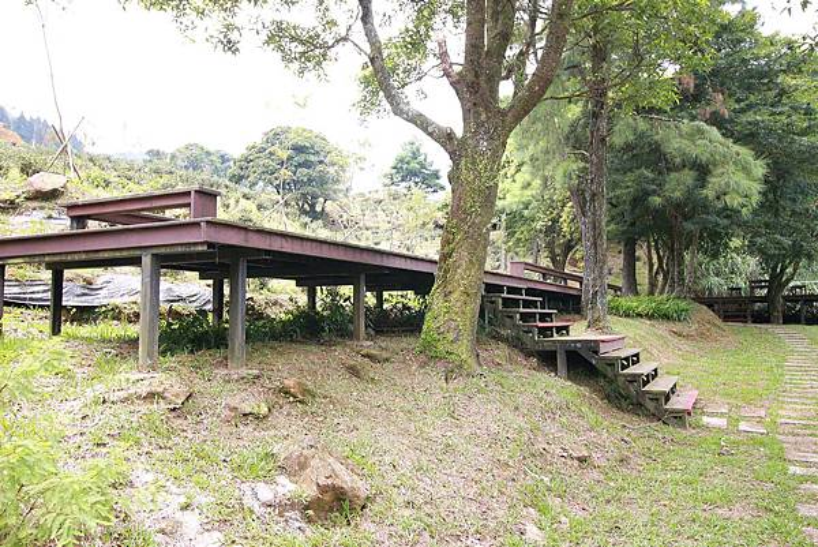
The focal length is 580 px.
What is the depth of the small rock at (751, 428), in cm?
650.0
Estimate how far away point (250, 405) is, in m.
3.879
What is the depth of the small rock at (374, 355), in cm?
600.4
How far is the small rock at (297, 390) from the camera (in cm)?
434.4
